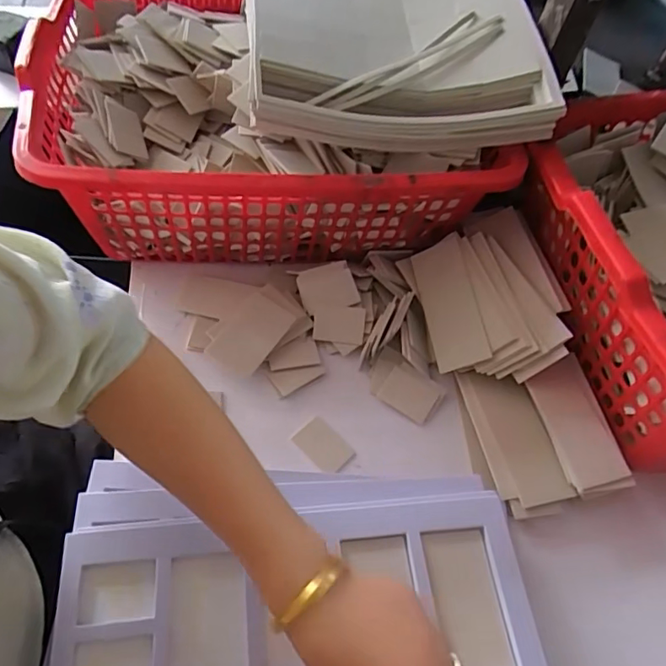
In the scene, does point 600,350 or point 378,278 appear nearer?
point 600,350

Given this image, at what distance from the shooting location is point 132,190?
0.45 m

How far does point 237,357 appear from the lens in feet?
1.76

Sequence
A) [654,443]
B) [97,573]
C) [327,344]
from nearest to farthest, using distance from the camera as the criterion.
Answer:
[97,573] < [654,443] < [327,344]

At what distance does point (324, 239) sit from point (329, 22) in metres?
0.22

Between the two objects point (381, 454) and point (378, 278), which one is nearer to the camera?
point (381, 454)

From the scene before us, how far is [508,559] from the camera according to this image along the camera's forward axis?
0.43 metres

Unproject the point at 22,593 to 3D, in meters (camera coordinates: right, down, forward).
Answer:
(-0.227, 0.190, 0.370)

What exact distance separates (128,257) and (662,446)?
0.55 m

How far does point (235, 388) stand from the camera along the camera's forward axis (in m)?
0.53

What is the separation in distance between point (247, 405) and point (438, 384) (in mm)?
197

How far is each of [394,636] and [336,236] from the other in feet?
1.25

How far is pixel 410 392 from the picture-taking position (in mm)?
545

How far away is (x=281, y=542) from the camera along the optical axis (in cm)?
32.1

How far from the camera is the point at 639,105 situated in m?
0.58

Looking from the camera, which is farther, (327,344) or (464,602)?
(327,344)

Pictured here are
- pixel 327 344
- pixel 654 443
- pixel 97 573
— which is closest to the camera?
pixel 97 573

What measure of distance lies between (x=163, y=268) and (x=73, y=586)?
0.34 metres

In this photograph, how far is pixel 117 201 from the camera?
19.25 inches

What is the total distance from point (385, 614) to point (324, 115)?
0.40 meters

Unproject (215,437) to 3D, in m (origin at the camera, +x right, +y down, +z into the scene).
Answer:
(-0.075, 0.066, 0.329)

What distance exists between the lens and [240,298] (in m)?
0.57

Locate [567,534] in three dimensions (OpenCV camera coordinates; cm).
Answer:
(21.6, 18.6, 50.1)
